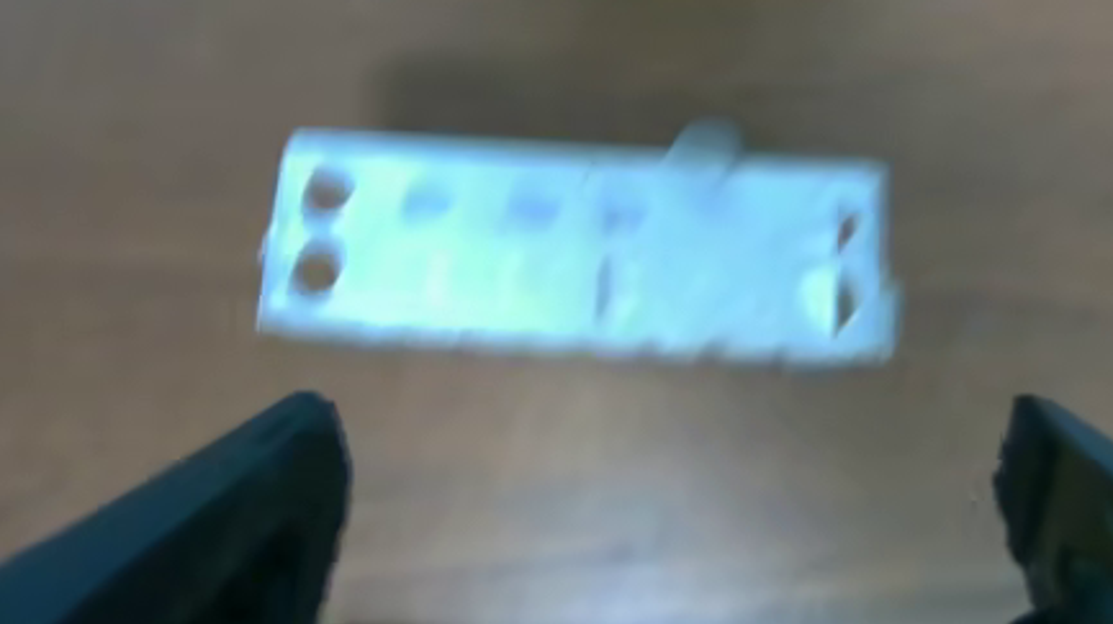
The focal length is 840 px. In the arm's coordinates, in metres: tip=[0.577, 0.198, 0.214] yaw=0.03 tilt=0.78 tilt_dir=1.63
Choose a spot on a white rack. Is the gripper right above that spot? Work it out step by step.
White rack: pixel (571, 255)
Where the gripper would land: (685, 439)
Offset right in the image ~ -0.033 m
Offset up in the image ~ 0.051 m
Image right, in the arm's axes = (cos(yaw), sin(yaw)) = (cos(0.03), sin(0.03)) = (1.000, 0.030)
Image up, in the arm's axes = (-sin(yaw), cos(yaw)) = (-0.030, 1.000)
Move = offset right * image right + offset up * image up = -0.033 * (1.000, 0.030) + 0.051 * (-0.030, 1.000) = (-0.035, 0.050) m
New position = tip + move = (0.577, 0.198) + (-0.035, 0.050) = (0.542, 0.248) m
Length of the move = sqrt((-0.035)**2 + 0.050**2) = 0.061 m
Lined up (within 0.02 m)? 0.061 >= 0.02, so no
